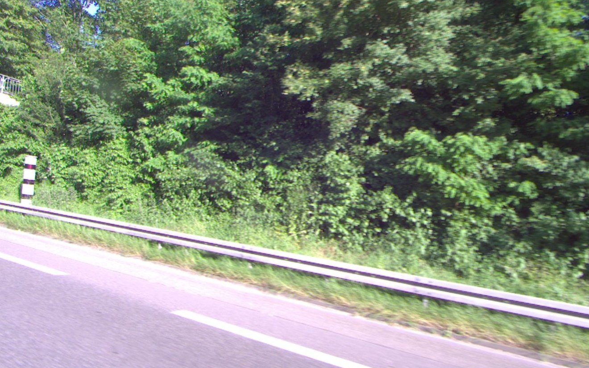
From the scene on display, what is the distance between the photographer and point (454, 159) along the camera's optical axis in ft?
34.3

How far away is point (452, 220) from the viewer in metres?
11.1

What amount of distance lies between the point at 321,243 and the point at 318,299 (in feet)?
13.2

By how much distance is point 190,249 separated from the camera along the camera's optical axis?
35.4 feet

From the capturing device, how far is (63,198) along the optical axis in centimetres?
1636

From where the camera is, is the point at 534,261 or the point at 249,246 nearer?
the point at 534,261

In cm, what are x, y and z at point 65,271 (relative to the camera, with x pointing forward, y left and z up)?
(839, 437, -161)

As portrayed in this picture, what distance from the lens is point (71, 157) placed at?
19995mm

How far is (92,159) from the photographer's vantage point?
1885 cm

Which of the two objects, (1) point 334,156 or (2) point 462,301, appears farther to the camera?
(1) point 334,156

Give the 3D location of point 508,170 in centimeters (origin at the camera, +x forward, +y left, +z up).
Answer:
(1065, -518, 30)

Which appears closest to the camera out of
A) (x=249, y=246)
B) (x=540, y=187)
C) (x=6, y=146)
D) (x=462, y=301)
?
(x=462, y=301)

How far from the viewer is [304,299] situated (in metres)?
8.53

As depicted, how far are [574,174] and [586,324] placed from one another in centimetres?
401

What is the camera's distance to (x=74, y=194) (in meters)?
16.4

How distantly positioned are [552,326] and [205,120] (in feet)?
37.8

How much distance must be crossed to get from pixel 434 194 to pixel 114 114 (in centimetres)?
1434

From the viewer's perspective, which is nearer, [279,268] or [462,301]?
[462,301]

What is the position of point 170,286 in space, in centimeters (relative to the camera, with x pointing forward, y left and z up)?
(825, 235, -187)

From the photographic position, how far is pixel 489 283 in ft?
30.3

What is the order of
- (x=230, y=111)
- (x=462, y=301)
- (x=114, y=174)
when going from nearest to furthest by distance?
(x=462, y=301), (x=230, y=111), (x=114, y=174)

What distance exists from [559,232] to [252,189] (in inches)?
325

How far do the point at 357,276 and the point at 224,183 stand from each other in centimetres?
716
